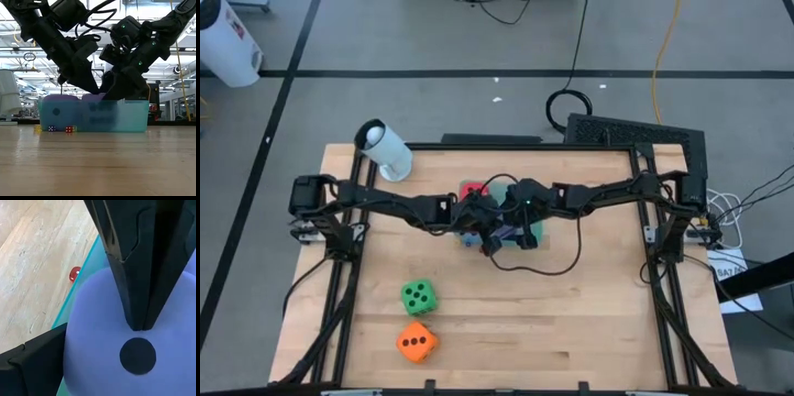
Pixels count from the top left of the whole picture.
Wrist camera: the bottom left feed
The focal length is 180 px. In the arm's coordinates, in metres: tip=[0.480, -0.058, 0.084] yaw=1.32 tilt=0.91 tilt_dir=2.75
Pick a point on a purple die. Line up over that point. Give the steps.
Purple die: at (186, 320)
Where the gripper would land: (139, 329)
Error right in the image ~ 0.015 m
Error up in the image ~ -0.005 m, after correcting for the viewing angle (in raw pixels, the point is above the landing spot)
Image right, in the arm's axes = (cos(yaw), sin(yaw)) = (cos(1.32), sin(1.32)) = (0.248, 0.969)
Image up, in the arm's axes = (-sin(yaw), cos(yaw)) = (-0.969, 0.248)
Move = error right * image right + error up * image up = 0.015 * (0.248, 0.969) + (-0.005) * (-0.969, 0.248) = (0.009, 0.013) m
New position = tip + move = (0.480, -0.058) + (0.009, 0.013) = (0.489, -0.045) m
Distance to move = sqrt(0.009**2 + 0.013**2) = 0.016 m
Lined up before moving (within 0.02 m)? 0.016 < 0.02, so yes
